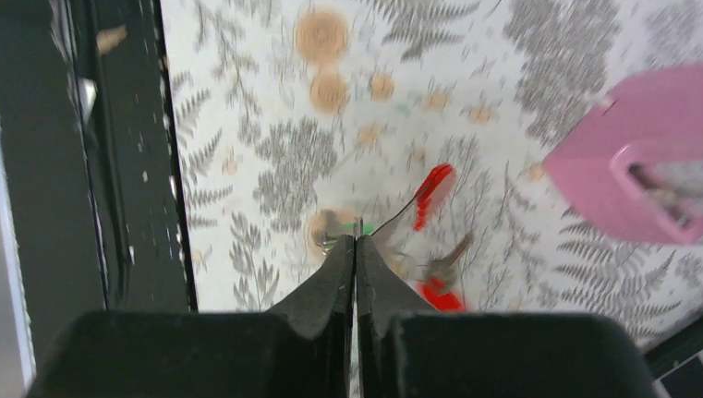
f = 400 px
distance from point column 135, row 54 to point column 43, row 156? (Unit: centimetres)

10.0 cm.

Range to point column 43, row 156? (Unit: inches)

11.5 in.

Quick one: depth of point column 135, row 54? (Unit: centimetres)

28.9 cm.

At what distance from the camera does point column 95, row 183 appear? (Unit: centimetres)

29.4 cm.

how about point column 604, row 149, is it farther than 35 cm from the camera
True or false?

False.

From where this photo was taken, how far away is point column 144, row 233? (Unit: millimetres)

299 mm.

